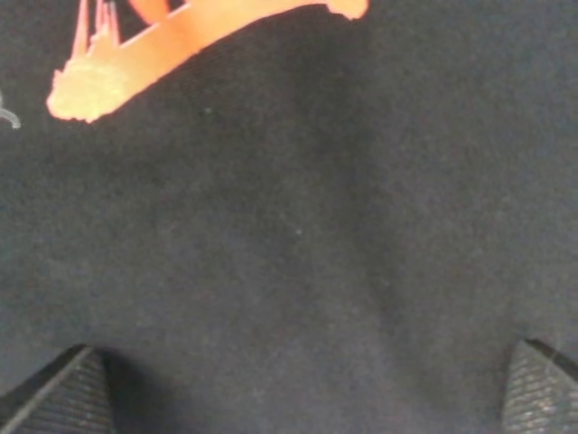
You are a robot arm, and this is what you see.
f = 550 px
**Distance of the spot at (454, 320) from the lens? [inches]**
Roughly 5.0 in from the viewpoint.

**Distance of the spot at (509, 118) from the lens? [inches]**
Roughly 4.3 in from the viewpoint.

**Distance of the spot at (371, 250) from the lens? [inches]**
Roughly 4.8 in from the viewpoint.

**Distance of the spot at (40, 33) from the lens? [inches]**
Roughly 4.4 in from the viewpoint.

